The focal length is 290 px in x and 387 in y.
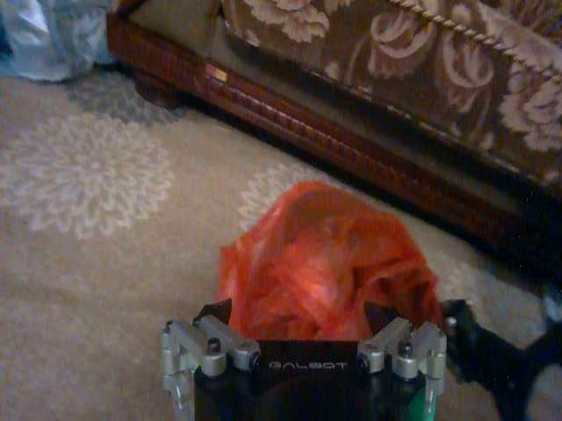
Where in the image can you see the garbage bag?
(325, 264)

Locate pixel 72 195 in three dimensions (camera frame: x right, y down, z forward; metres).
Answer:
(-0.434, -0.028, 0.577)

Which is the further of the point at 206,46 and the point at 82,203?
the point at 206,46

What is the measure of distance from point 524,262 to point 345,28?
32.94 inches

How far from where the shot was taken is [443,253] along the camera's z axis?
925mm

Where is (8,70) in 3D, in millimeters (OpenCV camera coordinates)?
(-684, -265, 702)

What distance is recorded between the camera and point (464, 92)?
644 millimetres

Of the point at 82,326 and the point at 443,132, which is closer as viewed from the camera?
the point at 82,326

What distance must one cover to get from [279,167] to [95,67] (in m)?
0.601

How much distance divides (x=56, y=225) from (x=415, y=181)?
2.880 feet

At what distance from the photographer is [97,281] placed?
0.498 meters

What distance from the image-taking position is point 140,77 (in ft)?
2.721

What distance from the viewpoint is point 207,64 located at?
0.763 metres

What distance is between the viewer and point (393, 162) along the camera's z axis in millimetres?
832

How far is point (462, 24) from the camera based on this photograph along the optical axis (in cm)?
60.9

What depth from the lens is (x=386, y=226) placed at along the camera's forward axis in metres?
0.407

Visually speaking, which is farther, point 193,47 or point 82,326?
point 193,47

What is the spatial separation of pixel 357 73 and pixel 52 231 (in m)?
0.663
